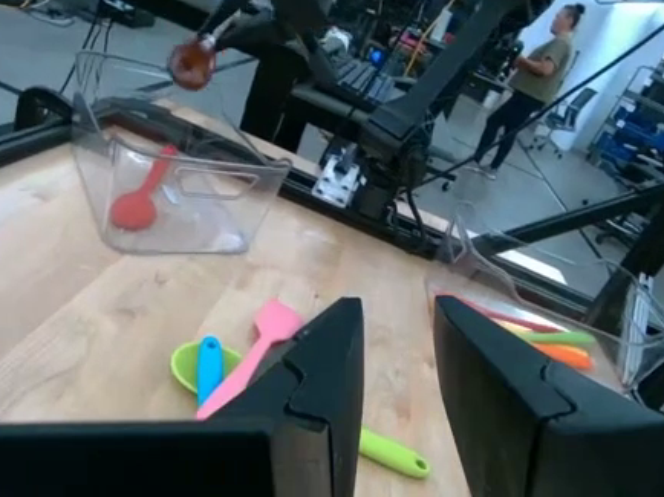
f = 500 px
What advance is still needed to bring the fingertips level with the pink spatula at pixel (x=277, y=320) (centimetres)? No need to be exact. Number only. 29
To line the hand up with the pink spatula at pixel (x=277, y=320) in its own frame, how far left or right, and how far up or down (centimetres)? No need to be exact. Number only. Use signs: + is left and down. 7, 17
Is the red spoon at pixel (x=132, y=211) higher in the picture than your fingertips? Yes
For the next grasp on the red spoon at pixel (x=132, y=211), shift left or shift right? left
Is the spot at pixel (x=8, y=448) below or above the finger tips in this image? Below
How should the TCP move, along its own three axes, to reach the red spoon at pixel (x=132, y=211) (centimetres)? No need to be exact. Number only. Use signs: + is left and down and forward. 20, 8, 31
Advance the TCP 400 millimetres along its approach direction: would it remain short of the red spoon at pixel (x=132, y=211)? No
